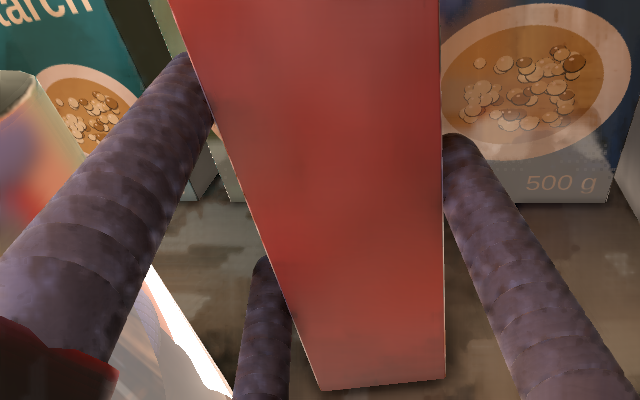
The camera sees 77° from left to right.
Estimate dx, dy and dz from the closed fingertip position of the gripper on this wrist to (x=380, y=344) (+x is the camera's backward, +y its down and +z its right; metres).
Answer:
(-0.011, 0.066, 0.027)

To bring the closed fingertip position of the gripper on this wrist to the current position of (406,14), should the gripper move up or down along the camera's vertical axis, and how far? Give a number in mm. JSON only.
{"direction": "up", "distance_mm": 27}

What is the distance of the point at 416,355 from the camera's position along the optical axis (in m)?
0.16

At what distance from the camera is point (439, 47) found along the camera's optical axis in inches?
3.38

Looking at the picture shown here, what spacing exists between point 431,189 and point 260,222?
0.159 ft

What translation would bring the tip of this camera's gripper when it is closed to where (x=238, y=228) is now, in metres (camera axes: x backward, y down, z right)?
(-0.136, 0.030, -0.053)

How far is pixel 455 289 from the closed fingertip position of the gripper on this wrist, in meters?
0.11

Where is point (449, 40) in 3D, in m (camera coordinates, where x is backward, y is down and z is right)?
(-0.194, -0.078, 0.063)

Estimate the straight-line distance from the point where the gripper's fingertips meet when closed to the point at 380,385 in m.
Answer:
0.10

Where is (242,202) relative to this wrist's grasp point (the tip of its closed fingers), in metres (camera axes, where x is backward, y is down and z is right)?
(-0.160, 0.013, -0.055)

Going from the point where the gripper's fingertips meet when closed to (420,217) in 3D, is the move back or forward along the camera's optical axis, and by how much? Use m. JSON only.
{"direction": "back", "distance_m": 0.027}

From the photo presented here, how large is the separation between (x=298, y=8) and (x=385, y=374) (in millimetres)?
143

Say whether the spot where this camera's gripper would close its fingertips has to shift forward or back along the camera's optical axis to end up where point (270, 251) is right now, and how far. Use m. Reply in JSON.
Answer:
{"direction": "back", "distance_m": 0.019}

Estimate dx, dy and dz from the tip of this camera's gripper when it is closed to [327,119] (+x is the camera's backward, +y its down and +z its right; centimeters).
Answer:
(4.5, -0.9, 0.5)

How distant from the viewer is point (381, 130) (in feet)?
0.32

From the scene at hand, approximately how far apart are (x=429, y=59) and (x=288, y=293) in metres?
0.09

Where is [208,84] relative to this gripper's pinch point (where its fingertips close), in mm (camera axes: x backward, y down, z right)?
(51, -15, -21)

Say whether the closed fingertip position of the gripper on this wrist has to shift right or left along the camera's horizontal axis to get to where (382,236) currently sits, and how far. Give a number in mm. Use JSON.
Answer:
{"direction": "right", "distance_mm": 22}

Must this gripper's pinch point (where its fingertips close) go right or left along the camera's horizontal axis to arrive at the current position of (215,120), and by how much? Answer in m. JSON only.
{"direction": "left", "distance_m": 0.021}

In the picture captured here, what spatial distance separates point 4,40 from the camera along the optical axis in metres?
0.26
